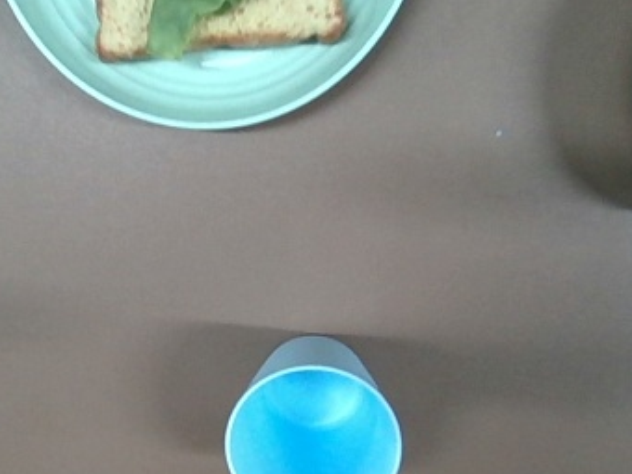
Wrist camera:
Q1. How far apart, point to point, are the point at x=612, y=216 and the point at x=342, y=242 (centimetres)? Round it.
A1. About 14 cm

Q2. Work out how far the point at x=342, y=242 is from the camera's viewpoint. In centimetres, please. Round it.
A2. About 38 cm

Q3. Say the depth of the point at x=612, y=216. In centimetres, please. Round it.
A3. About 38 cm

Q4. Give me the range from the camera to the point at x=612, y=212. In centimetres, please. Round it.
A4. About 38 cm

